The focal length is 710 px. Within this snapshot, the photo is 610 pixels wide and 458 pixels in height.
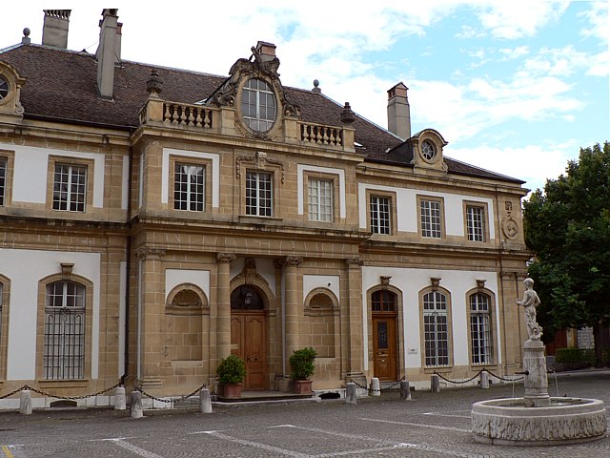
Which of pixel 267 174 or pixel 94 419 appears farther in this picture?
pixel 267 174

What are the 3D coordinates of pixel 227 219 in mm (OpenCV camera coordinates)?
(-2373, -277, 21703)

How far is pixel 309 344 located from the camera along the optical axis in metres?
22.8

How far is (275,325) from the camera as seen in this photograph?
22.8 meters

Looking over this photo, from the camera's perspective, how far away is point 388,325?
2559cm

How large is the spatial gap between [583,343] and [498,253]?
21845mm

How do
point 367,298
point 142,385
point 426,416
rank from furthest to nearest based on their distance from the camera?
point 367,298 > point 142,385 > point 426,416

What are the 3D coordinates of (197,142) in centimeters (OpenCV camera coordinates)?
(-327, -263, 2164)

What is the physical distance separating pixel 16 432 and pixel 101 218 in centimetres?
788

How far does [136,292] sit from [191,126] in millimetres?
5266

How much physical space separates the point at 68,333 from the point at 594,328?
2325 cm

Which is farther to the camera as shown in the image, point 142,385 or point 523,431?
point 142,385

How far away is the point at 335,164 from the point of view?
23953 mm

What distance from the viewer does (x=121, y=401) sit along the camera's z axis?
758 inches

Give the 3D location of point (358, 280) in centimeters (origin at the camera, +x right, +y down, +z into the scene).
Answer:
(180, 171, 2378)

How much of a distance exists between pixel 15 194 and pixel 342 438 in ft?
40.7

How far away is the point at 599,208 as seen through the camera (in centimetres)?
3006

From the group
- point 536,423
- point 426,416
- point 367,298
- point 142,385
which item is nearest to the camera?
point 536,423

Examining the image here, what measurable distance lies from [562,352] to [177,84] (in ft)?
86.4

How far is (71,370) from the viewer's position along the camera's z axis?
67.1 ft

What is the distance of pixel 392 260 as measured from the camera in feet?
84.2

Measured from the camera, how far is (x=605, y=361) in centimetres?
3759

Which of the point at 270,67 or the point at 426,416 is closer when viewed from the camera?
the point at 426,416
